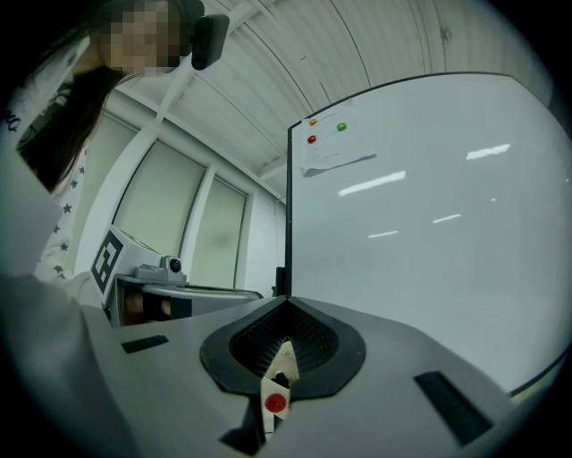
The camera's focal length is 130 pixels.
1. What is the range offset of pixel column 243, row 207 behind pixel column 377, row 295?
That's about 2.05 metres.
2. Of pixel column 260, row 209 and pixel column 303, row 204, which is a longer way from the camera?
The farther one is pixel column 260, row 209.
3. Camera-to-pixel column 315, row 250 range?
The camera is 0.28 metres from pixel column 315, row 250.
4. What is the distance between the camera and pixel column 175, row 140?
I'd estimate 1.24 metres.
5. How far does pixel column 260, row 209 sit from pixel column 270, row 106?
Straight line: 1.54 metres.
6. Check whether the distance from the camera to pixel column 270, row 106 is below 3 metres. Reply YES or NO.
YES.
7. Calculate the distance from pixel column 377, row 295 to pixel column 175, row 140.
~2.23 metres
